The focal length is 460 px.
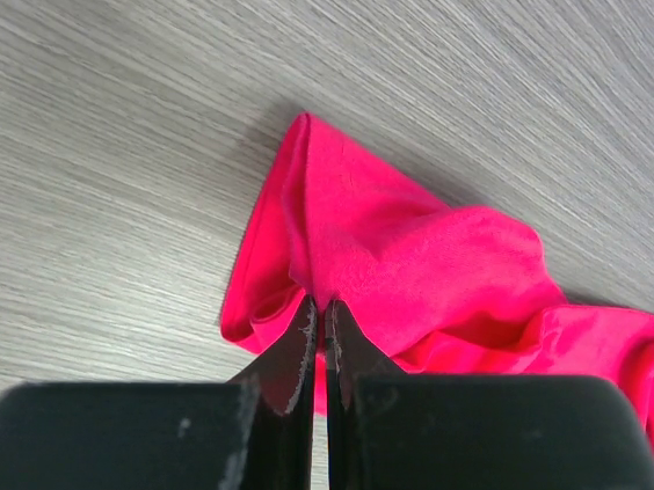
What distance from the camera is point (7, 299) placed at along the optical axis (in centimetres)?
19.1

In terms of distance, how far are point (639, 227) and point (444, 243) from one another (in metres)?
0.208

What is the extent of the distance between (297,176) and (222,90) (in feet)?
0.159

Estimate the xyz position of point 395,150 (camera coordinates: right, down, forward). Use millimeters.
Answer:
(36, -50, 239)

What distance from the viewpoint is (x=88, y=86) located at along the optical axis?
0.177m

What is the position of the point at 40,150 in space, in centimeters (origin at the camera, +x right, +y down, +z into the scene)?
(-11.2, -3.7, 17.8)

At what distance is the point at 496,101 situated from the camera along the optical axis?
0.253 m

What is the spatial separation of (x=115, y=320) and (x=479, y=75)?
0.729ft

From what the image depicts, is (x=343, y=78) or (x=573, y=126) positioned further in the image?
(x=573, y=126)

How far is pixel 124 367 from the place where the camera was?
221 mm

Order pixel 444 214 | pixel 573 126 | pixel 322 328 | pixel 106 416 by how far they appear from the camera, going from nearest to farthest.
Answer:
pixel 106 416 < pixel 322 328 < pixel 444 214 < pixel 573 126

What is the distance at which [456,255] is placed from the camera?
0.805 ft

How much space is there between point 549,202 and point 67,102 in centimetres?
27.4

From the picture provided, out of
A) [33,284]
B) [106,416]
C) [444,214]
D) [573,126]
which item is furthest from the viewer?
[573,126]

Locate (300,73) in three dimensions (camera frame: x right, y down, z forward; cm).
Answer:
(-1.2, -7.8, 20.7)

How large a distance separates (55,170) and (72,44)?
49 mm

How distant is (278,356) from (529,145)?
0.237m

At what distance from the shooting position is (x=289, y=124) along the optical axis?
212 mm

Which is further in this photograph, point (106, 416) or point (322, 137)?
point (322, 137)

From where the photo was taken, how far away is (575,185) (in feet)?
0.982

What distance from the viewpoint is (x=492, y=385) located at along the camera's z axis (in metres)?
0.034

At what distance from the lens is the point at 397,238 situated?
0.717 ft
